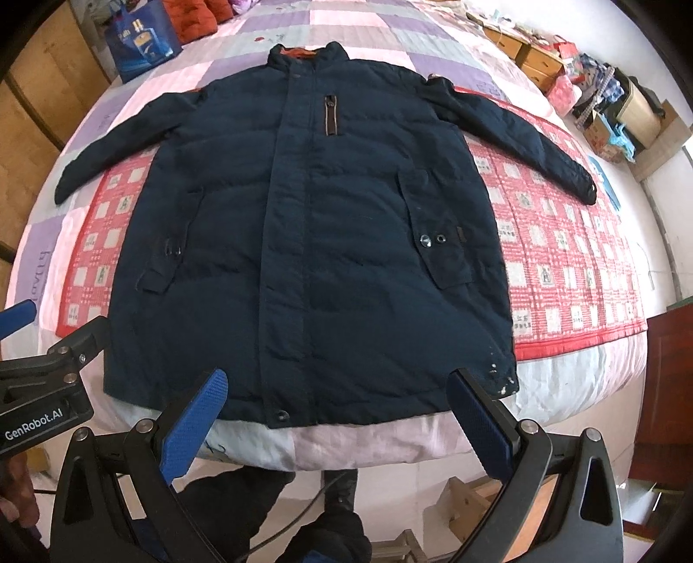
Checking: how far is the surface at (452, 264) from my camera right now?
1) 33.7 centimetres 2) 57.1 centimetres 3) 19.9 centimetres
1
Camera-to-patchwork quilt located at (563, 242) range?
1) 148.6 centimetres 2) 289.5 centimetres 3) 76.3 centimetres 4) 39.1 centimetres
4
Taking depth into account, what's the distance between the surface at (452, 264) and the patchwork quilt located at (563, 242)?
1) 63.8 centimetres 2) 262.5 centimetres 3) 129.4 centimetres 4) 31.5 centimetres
4
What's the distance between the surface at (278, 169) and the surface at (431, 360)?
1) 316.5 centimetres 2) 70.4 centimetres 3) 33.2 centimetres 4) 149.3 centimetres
3
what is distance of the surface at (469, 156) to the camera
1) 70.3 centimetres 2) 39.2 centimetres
2
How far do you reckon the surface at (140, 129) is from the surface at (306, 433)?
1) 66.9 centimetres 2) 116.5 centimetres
1
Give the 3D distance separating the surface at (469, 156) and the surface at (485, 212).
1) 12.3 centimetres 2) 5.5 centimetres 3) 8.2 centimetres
1
